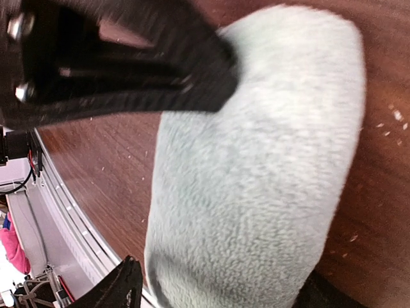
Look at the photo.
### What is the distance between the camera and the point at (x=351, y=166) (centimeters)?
7.3

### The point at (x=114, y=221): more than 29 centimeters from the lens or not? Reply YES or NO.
NO

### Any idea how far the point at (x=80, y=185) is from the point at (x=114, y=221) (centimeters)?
7.8

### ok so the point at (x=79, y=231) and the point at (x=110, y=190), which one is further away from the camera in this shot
point at (x=79, y=231)

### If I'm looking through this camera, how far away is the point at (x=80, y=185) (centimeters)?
22.3

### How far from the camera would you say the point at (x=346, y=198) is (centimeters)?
7.5

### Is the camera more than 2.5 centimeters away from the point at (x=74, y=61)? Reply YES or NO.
YES

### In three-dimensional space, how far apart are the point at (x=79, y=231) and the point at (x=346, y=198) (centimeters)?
31.1

